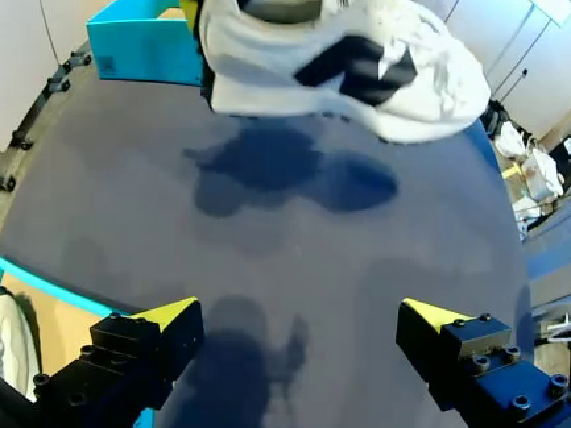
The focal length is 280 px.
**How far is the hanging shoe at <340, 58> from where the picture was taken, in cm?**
Maybe 17.6 centimetres.

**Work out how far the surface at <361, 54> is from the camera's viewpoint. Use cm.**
It's about 17.3 centimetres away.

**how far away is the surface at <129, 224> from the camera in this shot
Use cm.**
Looks like 33.5 centimetres.

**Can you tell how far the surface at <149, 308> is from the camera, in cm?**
29.4 centimetres.

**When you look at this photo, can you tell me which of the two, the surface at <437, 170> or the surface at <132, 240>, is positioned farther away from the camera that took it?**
The surface at <437, 170>, it's more distant.

